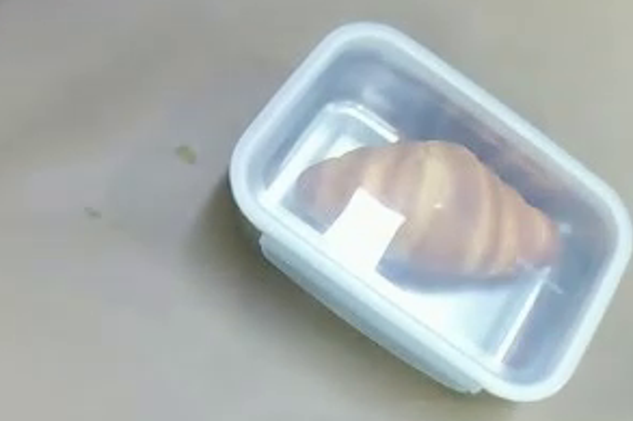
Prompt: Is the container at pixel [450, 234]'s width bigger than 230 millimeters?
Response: No

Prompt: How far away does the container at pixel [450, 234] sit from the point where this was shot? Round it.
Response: Roughly 39 centimeters

